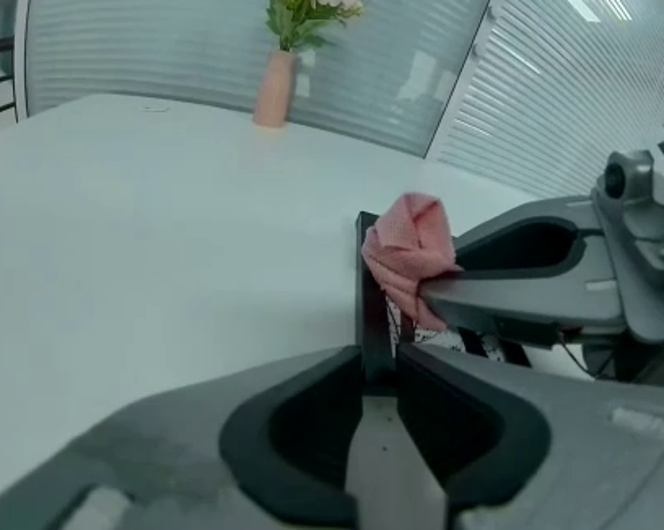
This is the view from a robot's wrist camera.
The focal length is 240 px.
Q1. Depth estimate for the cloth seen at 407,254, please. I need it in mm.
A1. 124

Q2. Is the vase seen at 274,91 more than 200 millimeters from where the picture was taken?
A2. Yes.

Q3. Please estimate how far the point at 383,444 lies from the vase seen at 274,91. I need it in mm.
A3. 446

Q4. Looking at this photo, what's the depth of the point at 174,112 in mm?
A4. 330

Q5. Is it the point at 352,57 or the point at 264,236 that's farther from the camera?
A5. point at 352,57

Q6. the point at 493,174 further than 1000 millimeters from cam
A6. No.

